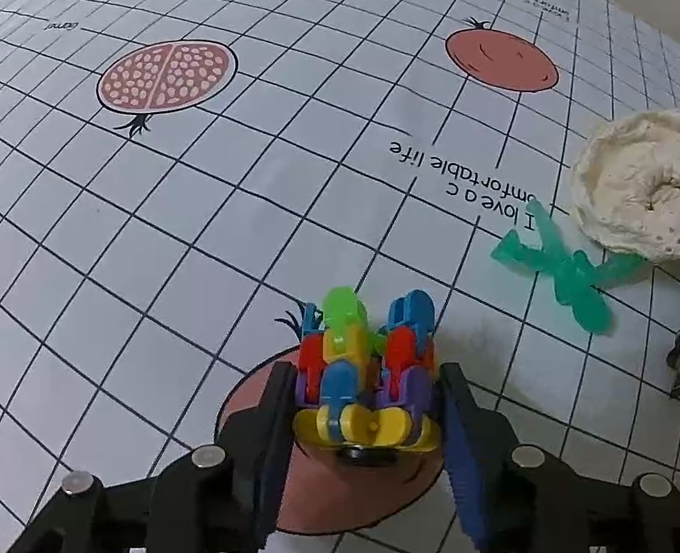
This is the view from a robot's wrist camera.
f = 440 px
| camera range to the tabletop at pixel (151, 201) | 157 millimetres |
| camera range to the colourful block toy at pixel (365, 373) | 99 millimetres |
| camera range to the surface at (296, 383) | 106 millimetres |
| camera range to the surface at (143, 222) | 153 millimetres |
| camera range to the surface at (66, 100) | 178 millimetres |
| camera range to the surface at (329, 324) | 106 millimetres |
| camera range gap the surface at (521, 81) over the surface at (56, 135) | 44 millimetres |
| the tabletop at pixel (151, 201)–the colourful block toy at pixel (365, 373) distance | 110 millimetres |
